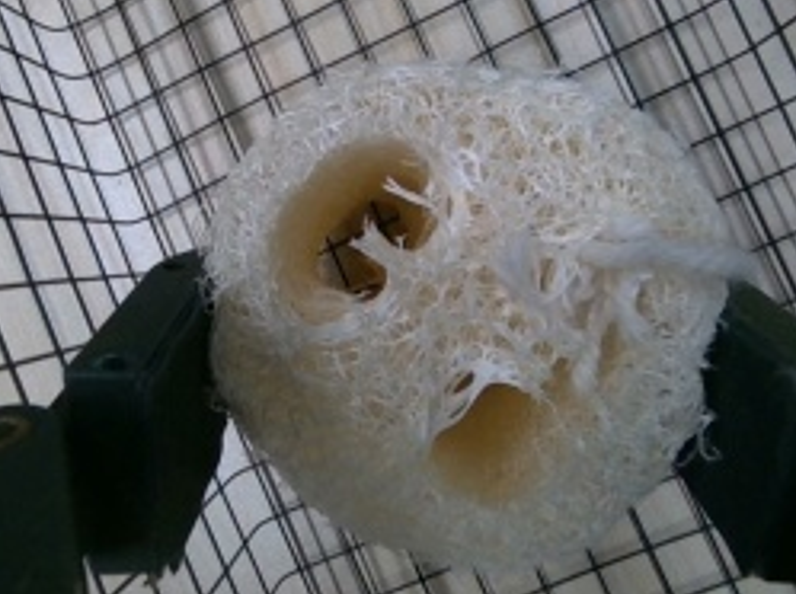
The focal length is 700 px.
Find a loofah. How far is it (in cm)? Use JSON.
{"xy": [465, 304], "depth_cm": 7.7}
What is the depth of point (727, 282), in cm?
8.1
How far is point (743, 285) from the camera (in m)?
0.083
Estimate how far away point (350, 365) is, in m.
0.079
